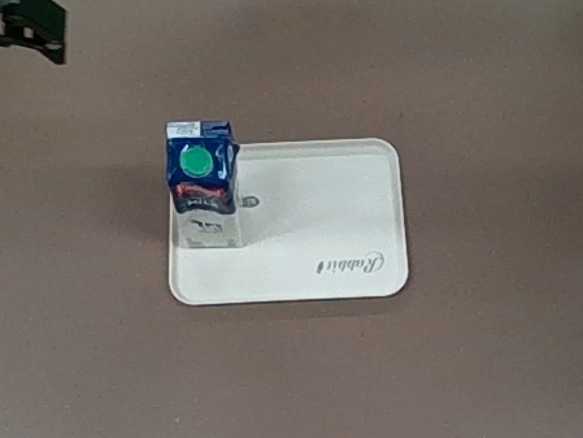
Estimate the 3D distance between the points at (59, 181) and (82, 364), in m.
0.254
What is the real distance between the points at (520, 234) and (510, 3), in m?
0.356
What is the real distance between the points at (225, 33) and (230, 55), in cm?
3.6
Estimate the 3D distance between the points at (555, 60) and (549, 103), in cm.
6.9
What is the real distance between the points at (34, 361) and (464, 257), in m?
0.562
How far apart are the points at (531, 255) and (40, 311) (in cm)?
63.6
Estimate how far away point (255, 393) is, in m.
1.054
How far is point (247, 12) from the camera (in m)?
1.233
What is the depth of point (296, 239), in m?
1.117
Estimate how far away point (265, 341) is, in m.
1.079
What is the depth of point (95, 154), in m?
1.166
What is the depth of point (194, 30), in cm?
123.6
